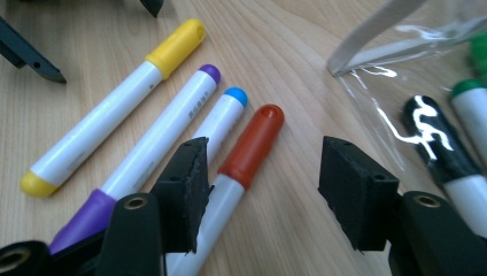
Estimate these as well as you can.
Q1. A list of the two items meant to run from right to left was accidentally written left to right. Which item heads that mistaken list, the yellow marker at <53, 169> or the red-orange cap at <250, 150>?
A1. the yellow marker

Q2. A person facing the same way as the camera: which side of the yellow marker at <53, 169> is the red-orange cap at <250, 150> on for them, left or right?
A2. right

